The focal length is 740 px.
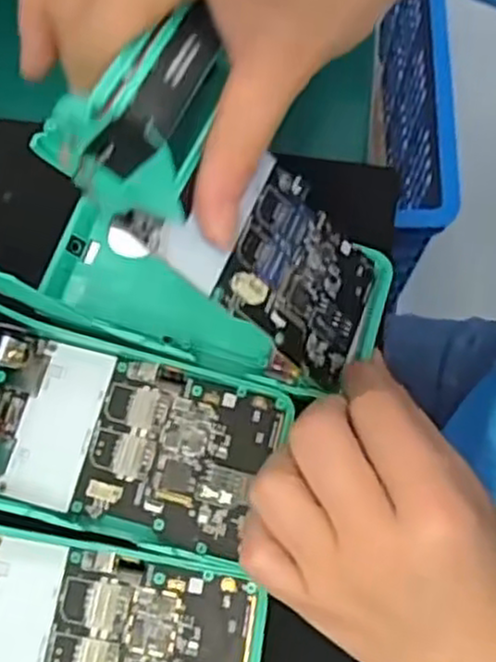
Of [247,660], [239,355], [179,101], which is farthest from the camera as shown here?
[239,355]

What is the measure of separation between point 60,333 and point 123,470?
0.065 m

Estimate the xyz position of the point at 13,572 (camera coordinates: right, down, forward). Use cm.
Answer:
(-9.5, 9.6, 31.3)

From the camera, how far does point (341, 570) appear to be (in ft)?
0.877

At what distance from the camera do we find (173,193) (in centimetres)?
21.9

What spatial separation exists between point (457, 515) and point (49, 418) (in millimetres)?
174

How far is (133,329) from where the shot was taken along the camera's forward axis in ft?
1.118

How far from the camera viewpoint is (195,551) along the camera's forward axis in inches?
12.20

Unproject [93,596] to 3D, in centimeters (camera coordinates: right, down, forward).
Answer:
(-6.2, 10.4, 30.9)

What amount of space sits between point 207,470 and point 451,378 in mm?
218

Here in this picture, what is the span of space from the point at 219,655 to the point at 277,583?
0.167ft

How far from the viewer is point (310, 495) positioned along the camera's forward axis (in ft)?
0.871

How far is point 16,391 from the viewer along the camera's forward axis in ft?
1.089

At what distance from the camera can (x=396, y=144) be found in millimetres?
1006

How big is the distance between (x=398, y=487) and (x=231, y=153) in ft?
0.412

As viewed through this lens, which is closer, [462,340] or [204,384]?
[204,384]

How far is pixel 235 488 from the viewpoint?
1.044 feet

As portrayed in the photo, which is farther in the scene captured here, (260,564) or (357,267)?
(357,267)

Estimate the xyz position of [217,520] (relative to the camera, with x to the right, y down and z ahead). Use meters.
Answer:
(-0.012, 0.076, 0.315)

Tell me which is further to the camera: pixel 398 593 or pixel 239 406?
pixel 239 406

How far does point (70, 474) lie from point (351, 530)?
0.408 ft

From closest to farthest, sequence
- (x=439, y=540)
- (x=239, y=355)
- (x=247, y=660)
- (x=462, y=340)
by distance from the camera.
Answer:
1. (x=439, y=540)
2. (x=247, y=660)
3. (x=239, y=355)
4. (x=462, y=340)

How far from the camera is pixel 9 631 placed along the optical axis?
0.309m
